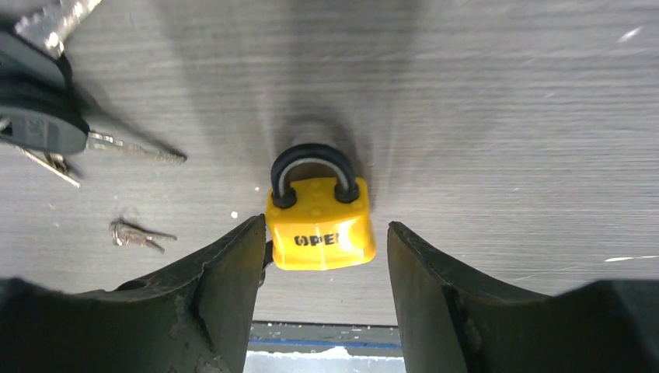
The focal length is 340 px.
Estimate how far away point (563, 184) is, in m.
0.151
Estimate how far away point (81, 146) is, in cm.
12.6
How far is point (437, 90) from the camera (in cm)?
11.5
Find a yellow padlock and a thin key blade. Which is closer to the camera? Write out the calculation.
Yellow padlock: pixel (319, 207), depth ≈ 14.1 cm
Thin key blade: pixel (44, 27), depth ≈ 10.2 cm
Depths: 10.2 < 14.1
Closer: thin key blade
